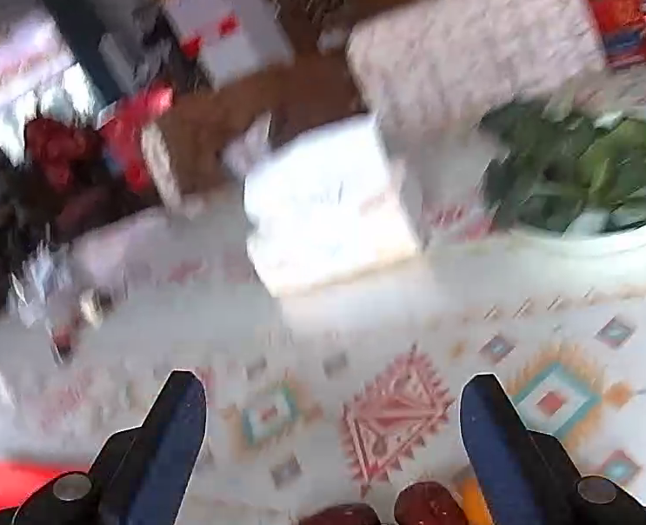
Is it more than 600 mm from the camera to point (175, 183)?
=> yes
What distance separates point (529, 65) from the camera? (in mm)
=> 783 mm
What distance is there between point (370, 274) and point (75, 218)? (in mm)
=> 3402 mm
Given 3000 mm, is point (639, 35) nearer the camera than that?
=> yes
